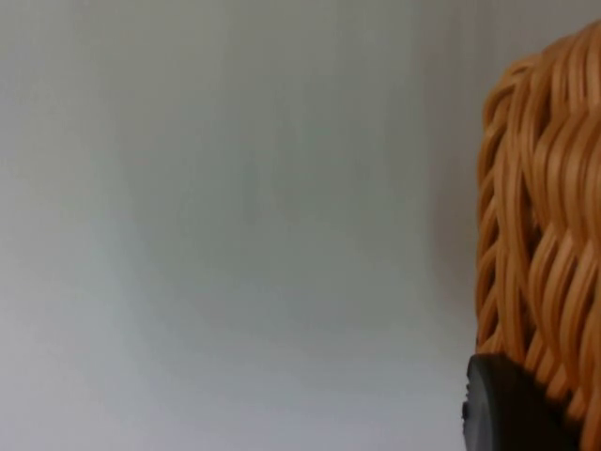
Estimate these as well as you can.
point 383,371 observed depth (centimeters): 25.9
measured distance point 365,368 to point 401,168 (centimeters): 8.9
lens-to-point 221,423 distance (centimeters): 23.9
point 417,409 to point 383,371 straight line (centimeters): 2.8
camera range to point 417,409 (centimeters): 26.9
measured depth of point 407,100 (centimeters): 23.5
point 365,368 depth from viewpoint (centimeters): 25.6
